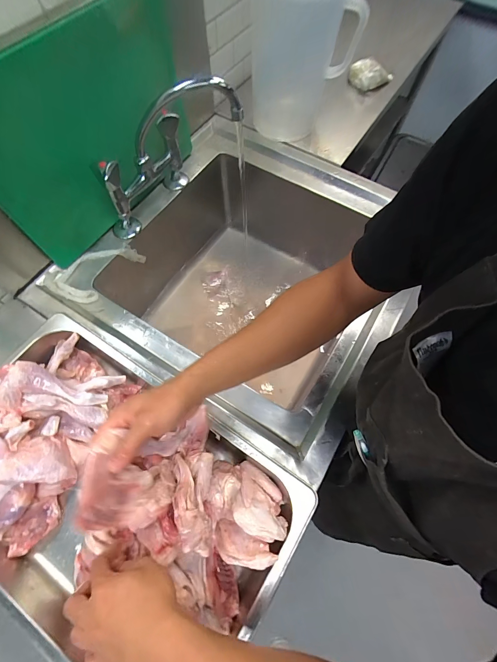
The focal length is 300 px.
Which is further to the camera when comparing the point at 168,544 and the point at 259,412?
the point at 259,412

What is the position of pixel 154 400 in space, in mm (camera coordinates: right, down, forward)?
(-103, 76, 325)

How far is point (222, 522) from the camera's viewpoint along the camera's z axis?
0.410 m

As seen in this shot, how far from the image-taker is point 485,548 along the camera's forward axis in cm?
21.5

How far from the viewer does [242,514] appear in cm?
39.7

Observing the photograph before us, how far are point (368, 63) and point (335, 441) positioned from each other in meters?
0.997

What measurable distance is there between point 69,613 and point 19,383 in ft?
0.964

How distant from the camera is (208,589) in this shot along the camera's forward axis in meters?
0.362

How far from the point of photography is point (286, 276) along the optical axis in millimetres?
919

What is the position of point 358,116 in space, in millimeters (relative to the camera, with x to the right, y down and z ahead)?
(325, -631, 874)

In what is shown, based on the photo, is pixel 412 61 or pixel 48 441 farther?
pixel 412 61

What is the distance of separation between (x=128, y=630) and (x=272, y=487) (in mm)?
220

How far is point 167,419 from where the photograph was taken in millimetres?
322

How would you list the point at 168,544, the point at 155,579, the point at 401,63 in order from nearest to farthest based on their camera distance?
the point at 155,579
the point at 168,544
the point at 401,63

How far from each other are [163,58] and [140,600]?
96.6 centimetres

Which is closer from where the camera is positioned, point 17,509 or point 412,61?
point 17,509

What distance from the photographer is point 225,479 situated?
0.403 m

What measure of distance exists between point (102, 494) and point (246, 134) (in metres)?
0.845

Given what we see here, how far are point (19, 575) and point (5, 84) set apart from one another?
2.310 feet

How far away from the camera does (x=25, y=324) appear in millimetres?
692

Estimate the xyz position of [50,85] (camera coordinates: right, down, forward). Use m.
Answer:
(-0.345, -0.427, 0.516)

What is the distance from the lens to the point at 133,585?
303 millimetres

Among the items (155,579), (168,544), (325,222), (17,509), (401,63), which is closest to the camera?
(155,579)
